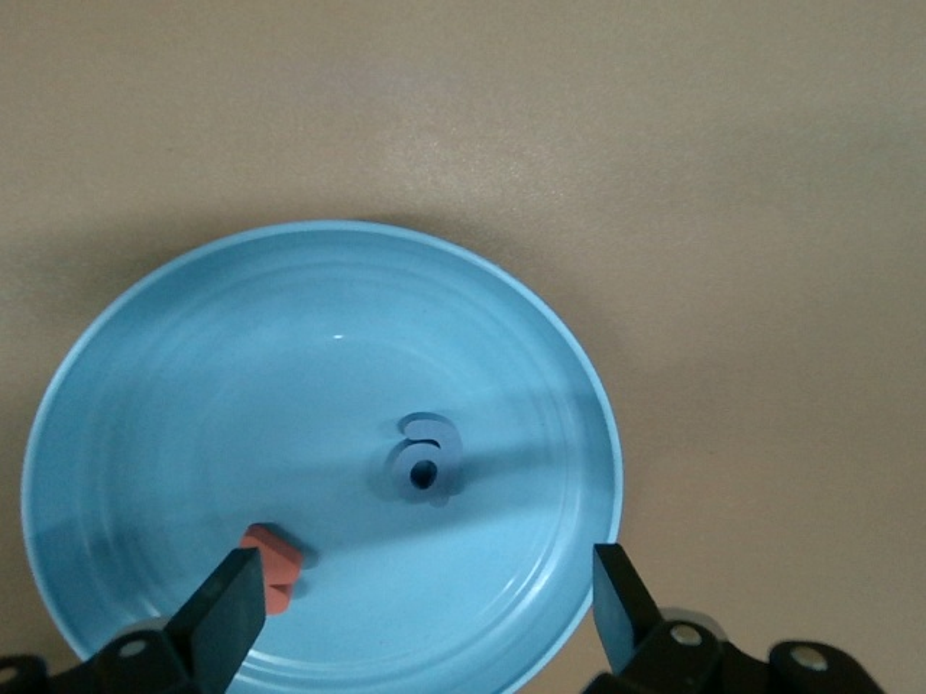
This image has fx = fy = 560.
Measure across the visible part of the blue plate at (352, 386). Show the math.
Real size ≈ 19.1 cm
Opposite edges: (26, 457), (619, 457)
Size in the image = 619 − 26 = 593 px
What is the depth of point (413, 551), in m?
0.218
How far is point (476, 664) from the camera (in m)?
0.219
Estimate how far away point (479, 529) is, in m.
0.219
